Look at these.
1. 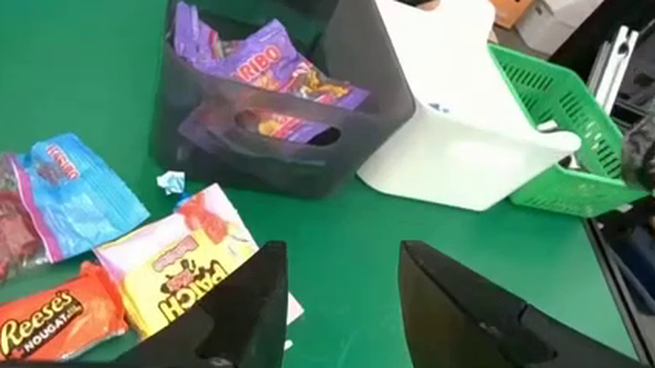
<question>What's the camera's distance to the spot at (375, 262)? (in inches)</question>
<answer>12.2 in</answer>
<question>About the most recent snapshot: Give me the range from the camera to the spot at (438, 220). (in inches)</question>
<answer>14.2 in</answer>
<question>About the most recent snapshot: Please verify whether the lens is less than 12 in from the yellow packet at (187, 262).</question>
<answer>Yep</answer>
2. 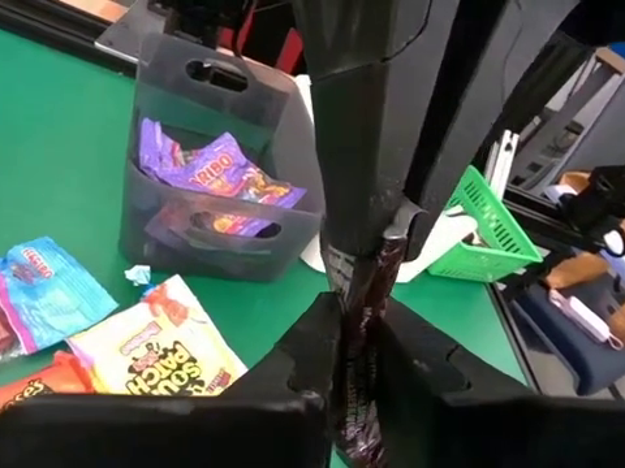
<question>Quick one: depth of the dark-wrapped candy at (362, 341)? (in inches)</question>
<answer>3.5 in</answer>
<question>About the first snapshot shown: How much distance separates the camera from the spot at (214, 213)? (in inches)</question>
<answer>9.8 in</answer>
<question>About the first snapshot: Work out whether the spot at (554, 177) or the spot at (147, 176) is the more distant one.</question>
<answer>The spot at (554, 177)</answer>
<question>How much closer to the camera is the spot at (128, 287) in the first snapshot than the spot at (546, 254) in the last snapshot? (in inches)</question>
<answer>16.2 in</answer>
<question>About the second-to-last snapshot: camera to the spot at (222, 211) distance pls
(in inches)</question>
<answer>9.9 in</answer>
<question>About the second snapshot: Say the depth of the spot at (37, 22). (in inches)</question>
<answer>15.9 in</answer>
